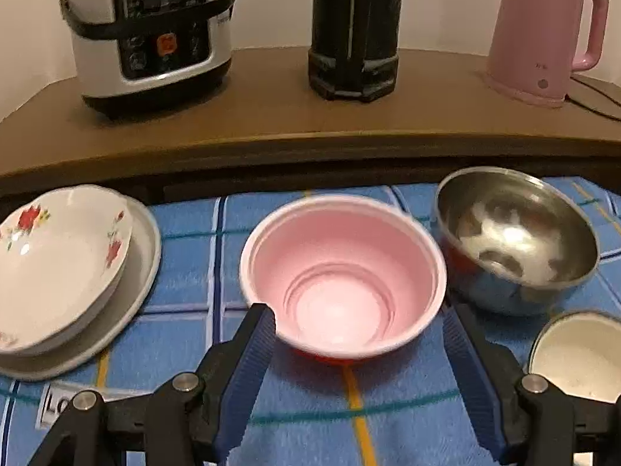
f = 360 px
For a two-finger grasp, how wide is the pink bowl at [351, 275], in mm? 113 mm
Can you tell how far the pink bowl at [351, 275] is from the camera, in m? 0.256 m
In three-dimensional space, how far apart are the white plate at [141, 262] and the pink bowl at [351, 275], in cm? 16.3 cm
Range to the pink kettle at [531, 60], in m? 0.451 m
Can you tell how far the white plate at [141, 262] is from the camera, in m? 0.244 m
